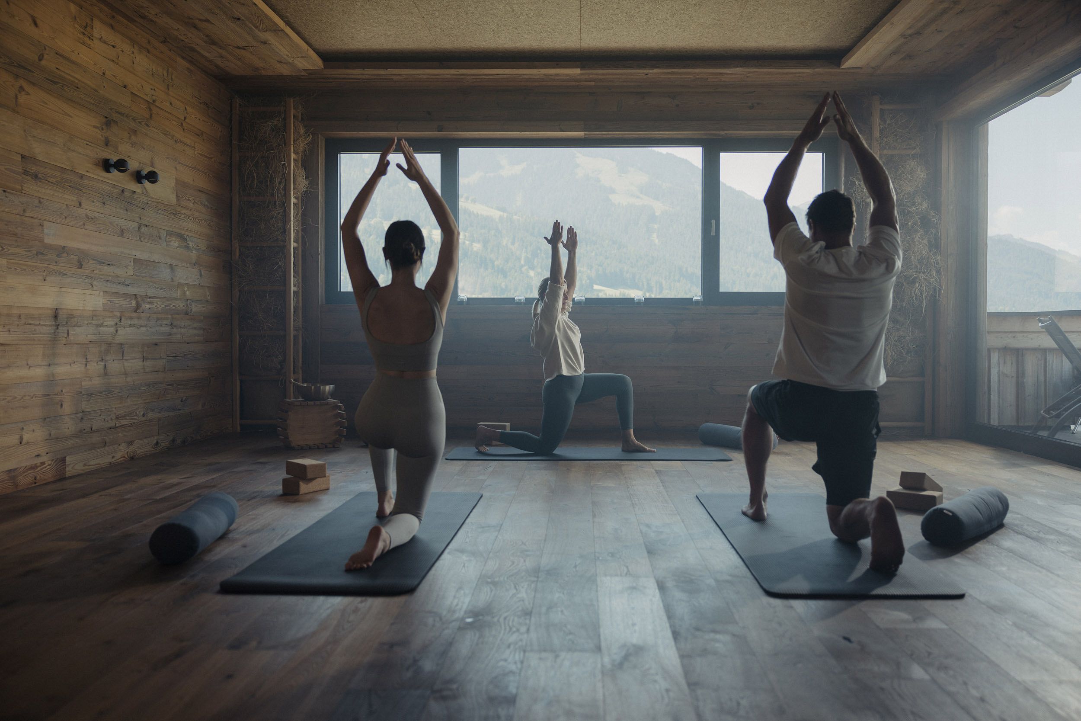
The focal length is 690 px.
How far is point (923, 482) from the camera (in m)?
3.258
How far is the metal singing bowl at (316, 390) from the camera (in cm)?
507.4
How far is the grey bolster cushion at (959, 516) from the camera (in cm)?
260.5
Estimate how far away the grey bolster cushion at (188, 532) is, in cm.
234.2
